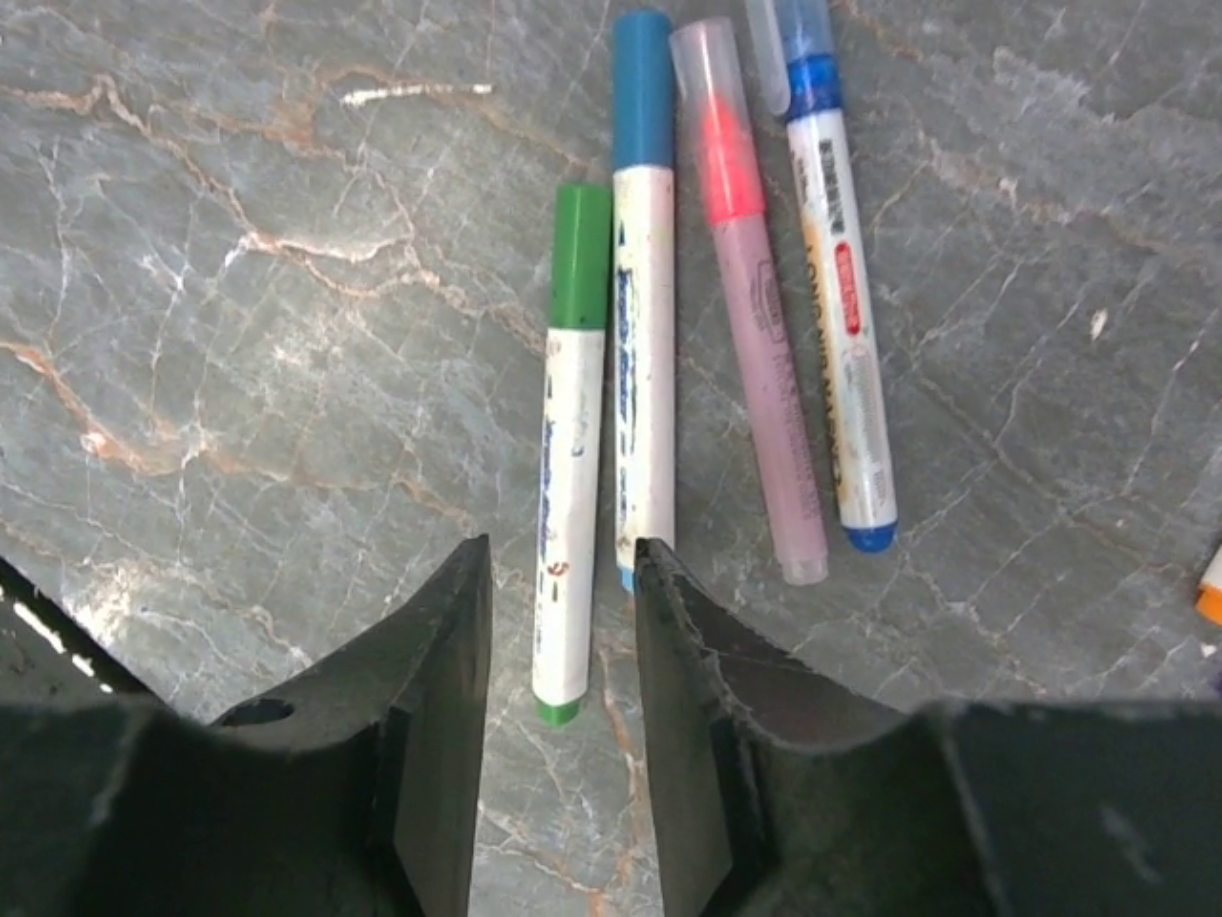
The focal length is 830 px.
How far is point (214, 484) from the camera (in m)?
0.203
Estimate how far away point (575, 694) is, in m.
0.194
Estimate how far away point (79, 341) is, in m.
0.200
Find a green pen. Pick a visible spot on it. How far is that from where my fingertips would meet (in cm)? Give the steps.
Where the fingertips would meet: pixel (563, 554), depth ~ 15.0 cm
Green pen: pixel (573, 383), depth ~ 17.9 cm
Forward = object depth - fingertip depth = 17.9 - 15.0 = 2.9 cm
Right of the fingertips ~ 0.2 cm
Down from the fingertips ~ -3.4 cm
Straight-line distance = sqrt(forward**2 + right**2 + down**2) = sqrt(2.9**2 + 0.2**2 + (-3.4)**2) = 4.5 cm
